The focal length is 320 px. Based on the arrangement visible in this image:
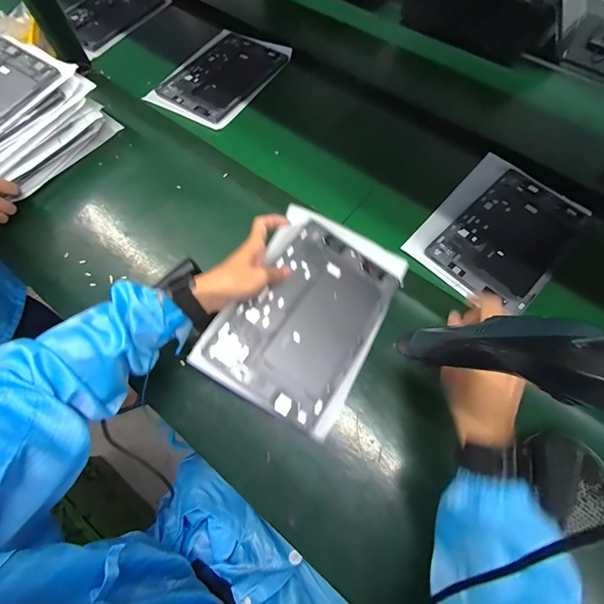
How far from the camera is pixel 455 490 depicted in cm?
29.9

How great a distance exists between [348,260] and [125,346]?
0.313m

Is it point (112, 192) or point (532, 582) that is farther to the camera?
point (112, 192)

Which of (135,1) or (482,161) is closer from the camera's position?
(482,161)

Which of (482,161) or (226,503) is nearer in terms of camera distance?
(226,503)

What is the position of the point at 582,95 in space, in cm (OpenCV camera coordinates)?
(62.9, -46.2, 71.2)

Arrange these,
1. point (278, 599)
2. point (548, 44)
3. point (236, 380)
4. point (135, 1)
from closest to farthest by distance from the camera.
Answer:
point (236, 380) < point (278, 599) < point (548, 44) < point (135, 1)

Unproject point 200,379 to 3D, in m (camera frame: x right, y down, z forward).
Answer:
(-0.140, 0.107, 0.438)

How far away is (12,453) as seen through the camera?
0.243 m

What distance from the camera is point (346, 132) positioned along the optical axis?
611 millimetres

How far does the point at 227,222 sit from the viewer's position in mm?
552

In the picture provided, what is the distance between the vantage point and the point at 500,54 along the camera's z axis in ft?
2.370

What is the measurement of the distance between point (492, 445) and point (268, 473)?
0.252 meters

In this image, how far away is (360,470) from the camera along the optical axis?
393 mm

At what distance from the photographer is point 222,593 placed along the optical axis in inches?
15.60

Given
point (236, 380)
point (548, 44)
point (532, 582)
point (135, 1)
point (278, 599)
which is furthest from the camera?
point (135, 1)

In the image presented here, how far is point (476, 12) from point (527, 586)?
99.2cm

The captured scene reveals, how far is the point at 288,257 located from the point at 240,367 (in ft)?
0.558

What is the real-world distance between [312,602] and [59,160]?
828 millimetres

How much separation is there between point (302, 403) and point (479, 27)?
899 millimetres

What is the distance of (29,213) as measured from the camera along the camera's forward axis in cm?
56.0

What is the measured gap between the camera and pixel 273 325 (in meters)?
0.423

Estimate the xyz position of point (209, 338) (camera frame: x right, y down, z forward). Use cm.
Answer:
(-11.6, 4.6, 40.1)
